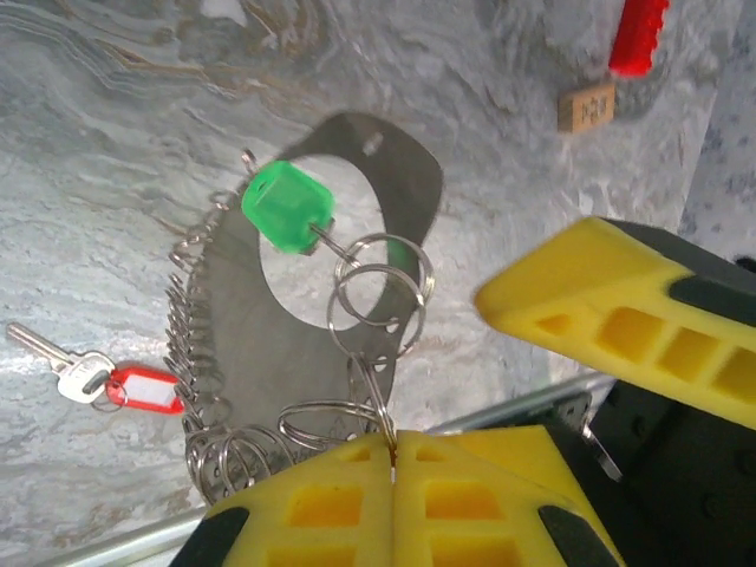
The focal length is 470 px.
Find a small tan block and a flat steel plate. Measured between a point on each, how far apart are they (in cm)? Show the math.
Small tan block: at (587, 110), depth: about 38.6 cm
Flat steel plate: at (254, 331), depth: about 27.8 cm
Difference across the image: about 30.3 cm
Depth difference = 38.6 - 27.8 = 10.8 cm
Distance = sqrt(difference across the image^2 + depth difference^2) = sqrt(30.3^2 + 10.8^2) = 32.2 cm
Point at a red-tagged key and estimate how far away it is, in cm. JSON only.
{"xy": [118, 384], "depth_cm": 23.9}
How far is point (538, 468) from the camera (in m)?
0.140
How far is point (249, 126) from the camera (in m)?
0.245
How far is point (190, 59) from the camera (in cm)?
22.0
